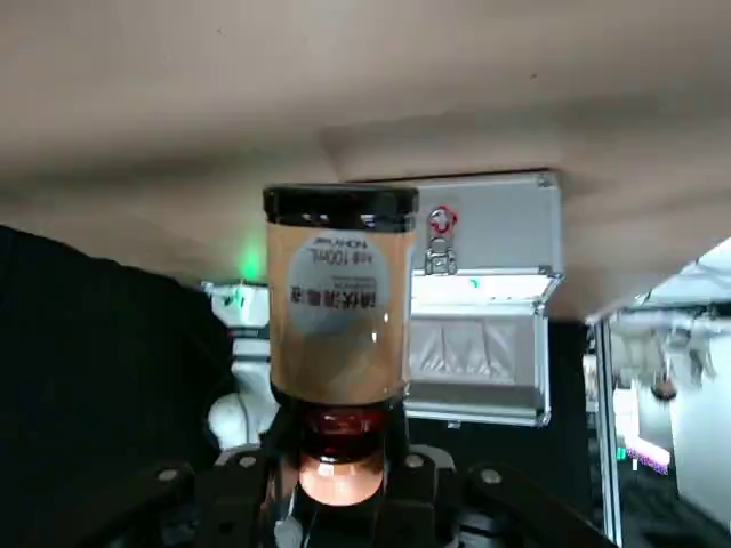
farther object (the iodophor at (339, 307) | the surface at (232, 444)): the surface at (232, 444)
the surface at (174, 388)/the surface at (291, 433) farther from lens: the surface at (174, 388)
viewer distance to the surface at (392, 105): 37.9 cm
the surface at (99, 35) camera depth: 31.2 cm
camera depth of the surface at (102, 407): 93.1 cm
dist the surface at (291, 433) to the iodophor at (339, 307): 4.3 cm
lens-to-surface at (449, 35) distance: 29.7 cm
